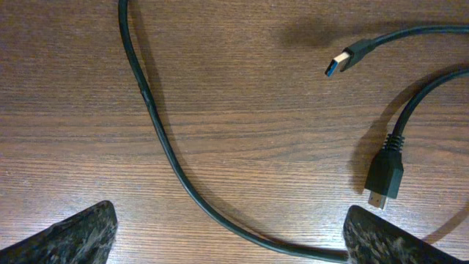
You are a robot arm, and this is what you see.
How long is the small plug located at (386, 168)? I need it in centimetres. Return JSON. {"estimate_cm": 5.1}
